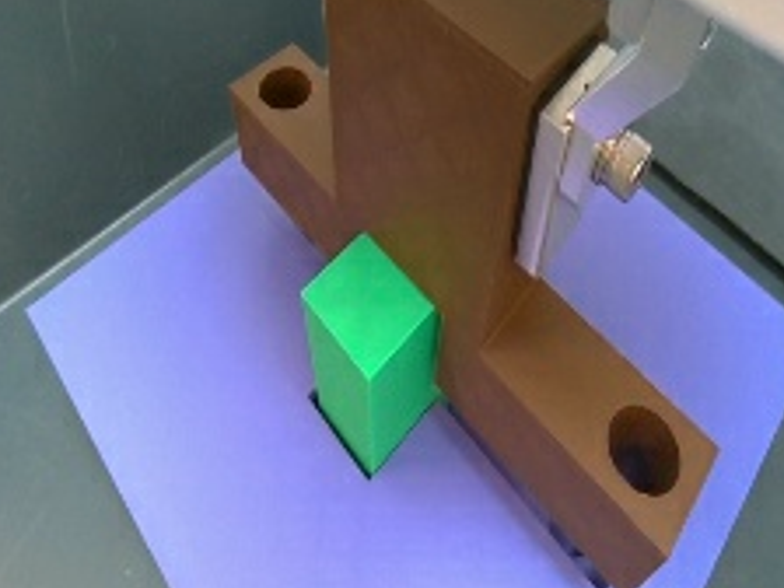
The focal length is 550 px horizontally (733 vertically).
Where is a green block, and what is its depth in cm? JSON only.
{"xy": [372, 337], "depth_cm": 15.4}
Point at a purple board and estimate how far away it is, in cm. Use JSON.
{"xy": [190, 477], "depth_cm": 18.5}
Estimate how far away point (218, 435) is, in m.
0.19
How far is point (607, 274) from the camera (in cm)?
23.6
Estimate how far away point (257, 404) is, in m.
0.20
